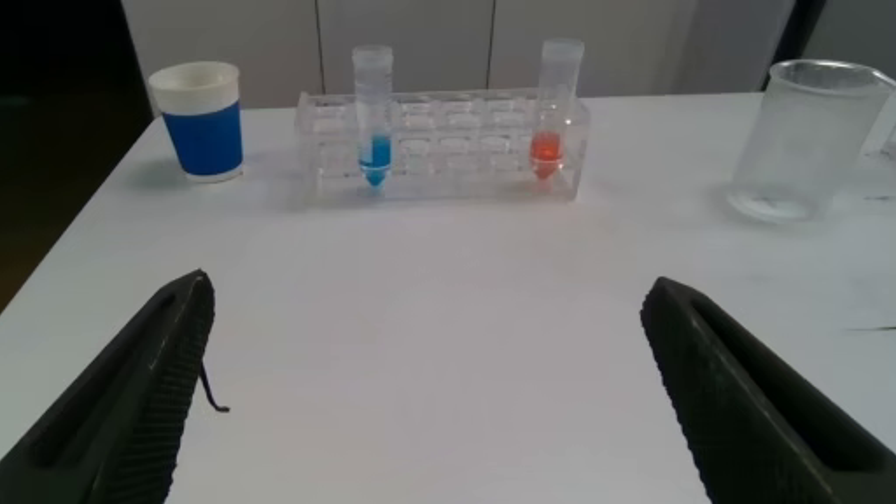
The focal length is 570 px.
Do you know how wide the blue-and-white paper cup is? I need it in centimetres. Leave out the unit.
6.2
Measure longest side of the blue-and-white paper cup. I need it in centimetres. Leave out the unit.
10.6
